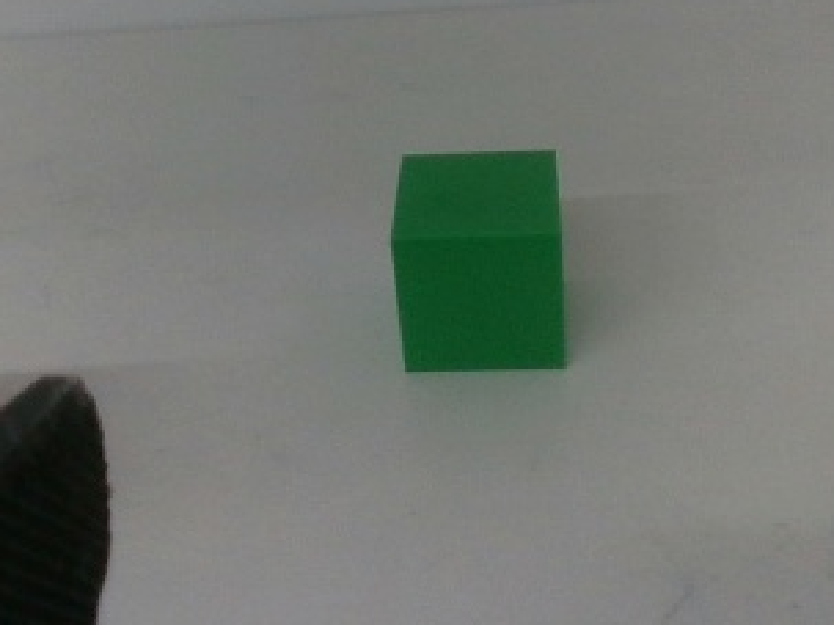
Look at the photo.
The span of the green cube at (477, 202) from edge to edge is 0.048 metres.
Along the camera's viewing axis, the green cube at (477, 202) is 0.375 metres out.
